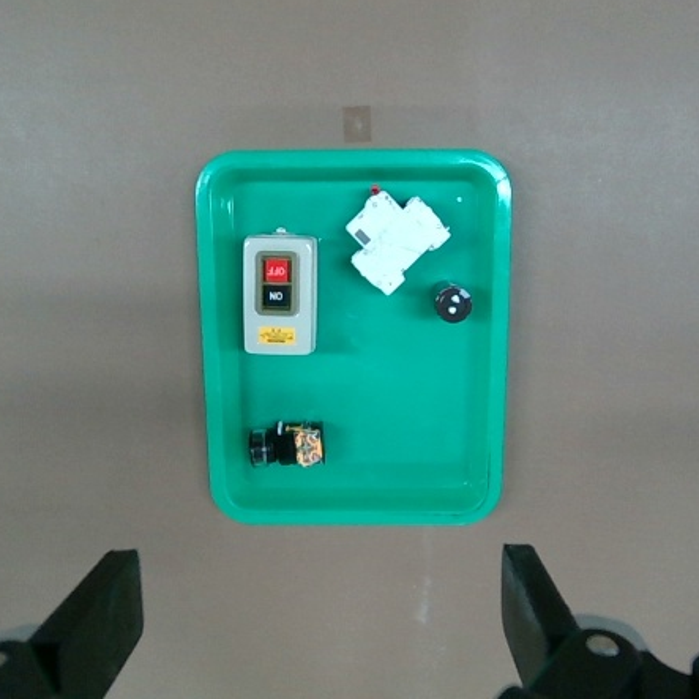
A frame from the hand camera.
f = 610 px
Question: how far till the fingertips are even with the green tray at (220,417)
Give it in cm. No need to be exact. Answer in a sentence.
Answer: The green tray at (220,417) lies ahead of the gripper tips, along the gripper axis, by 37 centimetres.

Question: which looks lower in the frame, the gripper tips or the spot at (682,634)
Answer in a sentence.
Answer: The spot at (682,634) is lower in the frame.

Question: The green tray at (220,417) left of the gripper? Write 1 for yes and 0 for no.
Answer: 1

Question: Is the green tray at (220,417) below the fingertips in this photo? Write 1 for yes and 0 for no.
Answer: 0.

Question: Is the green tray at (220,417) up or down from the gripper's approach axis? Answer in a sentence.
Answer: For pointing at the green tray at (220,417), the required vertical shift in the gripper's own frame is down.

